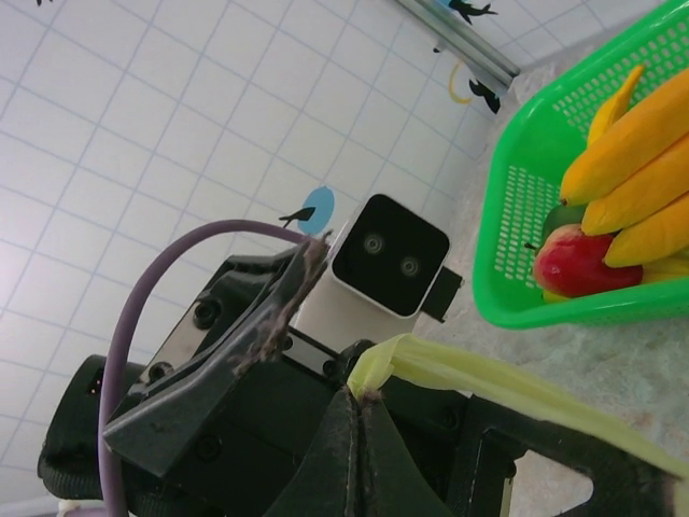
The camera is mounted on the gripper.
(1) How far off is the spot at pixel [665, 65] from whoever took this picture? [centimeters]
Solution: Roughly 35.9 cm
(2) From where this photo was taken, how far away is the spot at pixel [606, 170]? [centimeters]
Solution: Roughly 28.8 cm
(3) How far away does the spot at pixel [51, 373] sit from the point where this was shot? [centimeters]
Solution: Roughly 59.1 cm
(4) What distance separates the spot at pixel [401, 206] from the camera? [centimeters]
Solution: Roughly 17.3 cm
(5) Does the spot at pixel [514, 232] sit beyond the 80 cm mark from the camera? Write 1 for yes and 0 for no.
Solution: 0
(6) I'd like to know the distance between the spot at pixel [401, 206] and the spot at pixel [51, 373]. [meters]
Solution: Roughly 0.636 m
